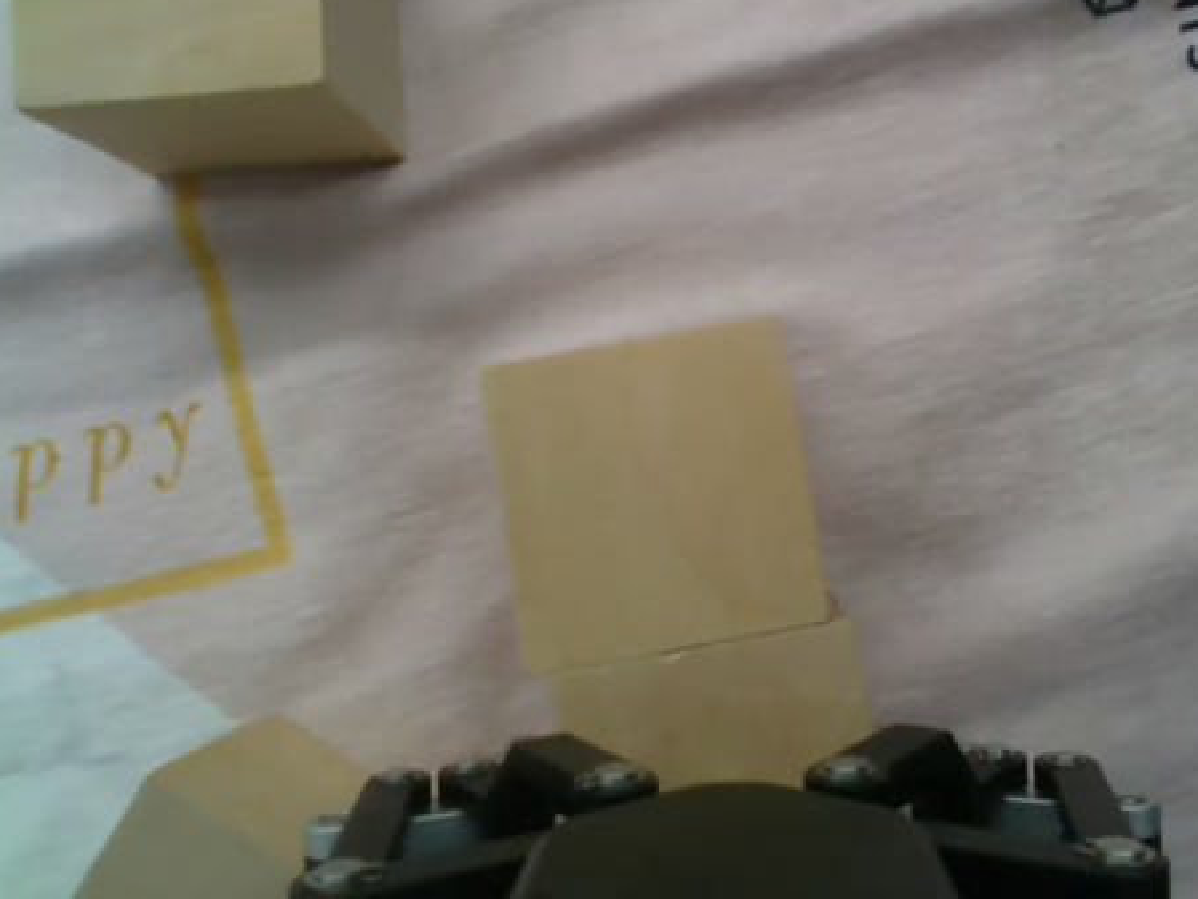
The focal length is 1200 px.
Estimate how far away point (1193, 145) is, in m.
0.29
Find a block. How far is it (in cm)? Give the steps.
Pixel: (206, 46)
Edge pixels: (14, 57), (398, 57)
Size in the image = 398 − 14 = 384 px
True size ≈ 7.8 cm
Depth = focal length × true size / size in the image = 1200 × 7.8 / 384 = 24.4 cm
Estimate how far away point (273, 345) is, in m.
0.29
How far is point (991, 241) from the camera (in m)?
0.29
